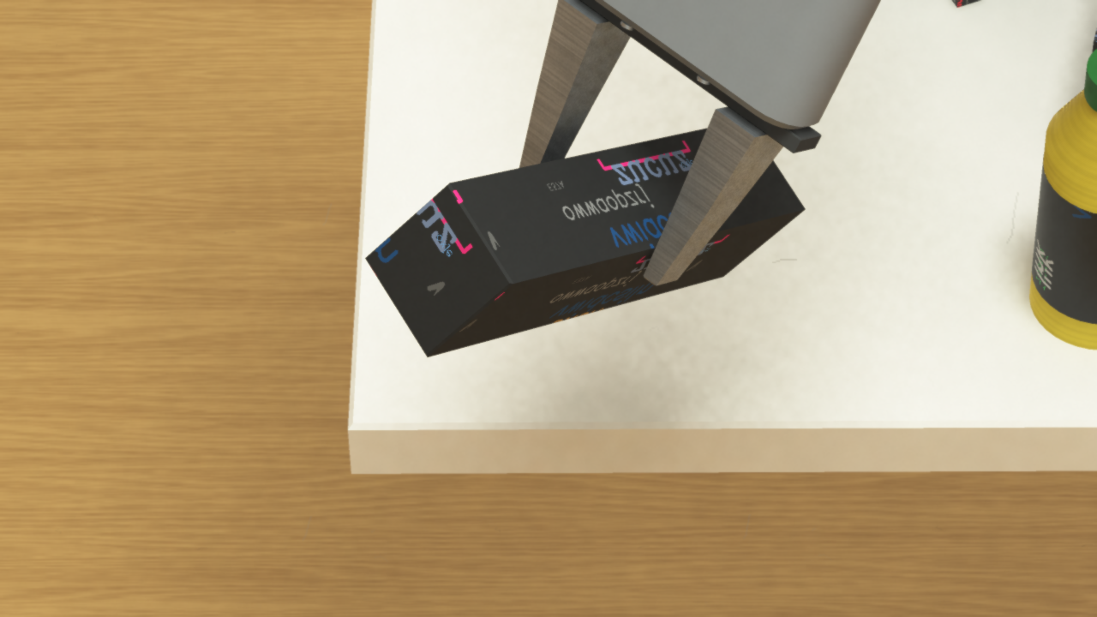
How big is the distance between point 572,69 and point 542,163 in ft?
0.13

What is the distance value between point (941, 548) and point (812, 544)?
0.09 meters

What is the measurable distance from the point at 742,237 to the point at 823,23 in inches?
5.48

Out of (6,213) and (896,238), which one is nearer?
(896,238)

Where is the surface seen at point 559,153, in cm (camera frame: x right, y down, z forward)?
(0.4, -5.3, 138.7)

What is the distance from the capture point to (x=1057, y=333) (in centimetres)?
159.8

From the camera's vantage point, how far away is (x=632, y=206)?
136.4 centimetres

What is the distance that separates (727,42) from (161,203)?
164.6 cm

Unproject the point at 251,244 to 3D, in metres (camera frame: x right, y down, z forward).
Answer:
(-0.213, -0.046, 2.903)

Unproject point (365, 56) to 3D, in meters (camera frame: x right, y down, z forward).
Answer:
(-0.137, -0.190, 3.036)

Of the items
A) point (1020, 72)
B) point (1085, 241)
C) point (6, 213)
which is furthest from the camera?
point (6, 213)

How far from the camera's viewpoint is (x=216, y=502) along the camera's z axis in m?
2.74

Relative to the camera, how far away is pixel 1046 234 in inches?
61.83

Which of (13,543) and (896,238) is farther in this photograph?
(13,543)

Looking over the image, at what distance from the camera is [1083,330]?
1.59m

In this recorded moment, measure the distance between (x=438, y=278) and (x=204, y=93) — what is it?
1.73m

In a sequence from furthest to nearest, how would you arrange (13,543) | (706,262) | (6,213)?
(6,213) → (13,543) → (706,262)

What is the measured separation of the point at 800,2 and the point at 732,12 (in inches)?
1.02

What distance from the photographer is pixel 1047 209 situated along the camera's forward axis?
156.2cm

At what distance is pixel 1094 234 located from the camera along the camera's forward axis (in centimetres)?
154.9

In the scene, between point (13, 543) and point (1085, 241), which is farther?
point (13, 543)

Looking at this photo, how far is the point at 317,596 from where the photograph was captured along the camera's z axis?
2.68 m

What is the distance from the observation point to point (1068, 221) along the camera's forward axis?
155.2 cm
